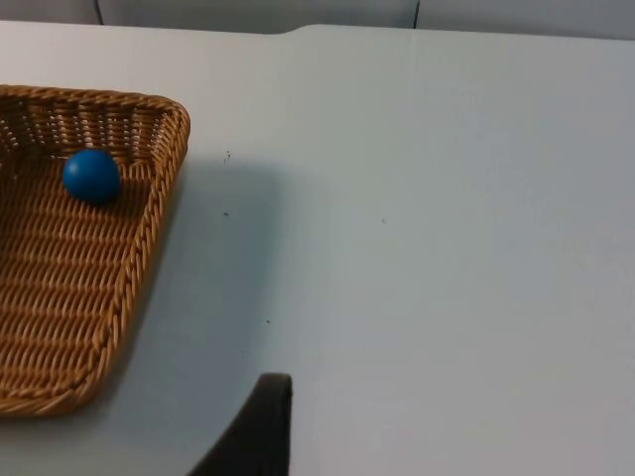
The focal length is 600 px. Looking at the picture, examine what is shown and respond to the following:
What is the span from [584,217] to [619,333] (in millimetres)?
124

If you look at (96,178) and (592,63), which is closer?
(96,178)

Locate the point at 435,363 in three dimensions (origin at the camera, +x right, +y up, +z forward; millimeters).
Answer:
(87, -80, 445)

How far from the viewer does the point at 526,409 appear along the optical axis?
42.3 centimetres

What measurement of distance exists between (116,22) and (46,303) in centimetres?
50.4

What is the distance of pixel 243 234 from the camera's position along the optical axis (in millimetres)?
523

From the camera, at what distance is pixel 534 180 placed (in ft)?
1.89

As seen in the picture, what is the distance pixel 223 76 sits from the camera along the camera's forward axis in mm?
678

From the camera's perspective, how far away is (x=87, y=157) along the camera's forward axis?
51.1cm

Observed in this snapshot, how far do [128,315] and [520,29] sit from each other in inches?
24.99

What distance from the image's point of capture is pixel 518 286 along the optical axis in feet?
1.62

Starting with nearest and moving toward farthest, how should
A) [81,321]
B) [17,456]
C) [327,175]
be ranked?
[17,456] < [81,321] < [327,175]

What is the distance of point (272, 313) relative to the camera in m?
0.47

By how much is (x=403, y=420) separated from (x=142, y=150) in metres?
0.34

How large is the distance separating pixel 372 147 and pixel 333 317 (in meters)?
0.21

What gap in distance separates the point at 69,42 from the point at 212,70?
0.591 ft

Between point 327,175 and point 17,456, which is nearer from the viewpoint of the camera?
point 17,456

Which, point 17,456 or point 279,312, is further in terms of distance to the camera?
point 279,312

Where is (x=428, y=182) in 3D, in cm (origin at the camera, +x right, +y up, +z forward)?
(10.6, 6.8, 57.2)

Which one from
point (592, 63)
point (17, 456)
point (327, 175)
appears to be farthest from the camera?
point (592, 63)

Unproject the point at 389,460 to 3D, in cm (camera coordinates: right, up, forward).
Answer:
(4.8, -13.5, 39.6)

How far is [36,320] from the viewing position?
45.4cm

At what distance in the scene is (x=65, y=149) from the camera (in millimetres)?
567
